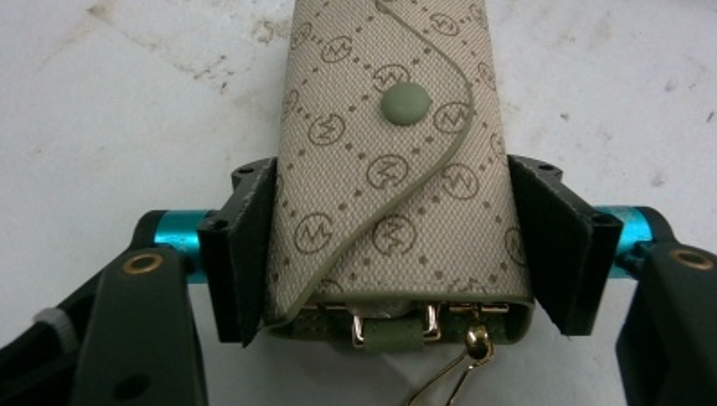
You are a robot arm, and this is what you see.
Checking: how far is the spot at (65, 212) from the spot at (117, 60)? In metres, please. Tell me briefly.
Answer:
Estimated: 0.061 m.
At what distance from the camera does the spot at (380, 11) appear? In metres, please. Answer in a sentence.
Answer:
That's 0.095 m.
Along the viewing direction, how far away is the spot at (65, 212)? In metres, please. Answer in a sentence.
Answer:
It's about 0.113 m away.
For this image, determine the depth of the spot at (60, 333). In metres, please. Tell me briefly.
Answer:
0.061 m, roughly.
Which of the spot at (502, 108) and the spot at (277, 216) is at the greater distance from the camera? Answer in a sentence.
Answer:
That would be the spot at (502, 108).
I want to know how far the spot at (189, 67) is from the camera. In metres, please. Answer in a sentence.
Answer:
I'd say 0.138 m.
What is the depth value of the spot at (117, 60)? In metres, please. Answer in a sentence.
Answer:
I'd estimate 0.141 m.
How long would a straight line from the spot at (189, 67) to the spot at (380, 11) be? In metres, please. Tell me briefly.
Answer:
About 0.078 m.
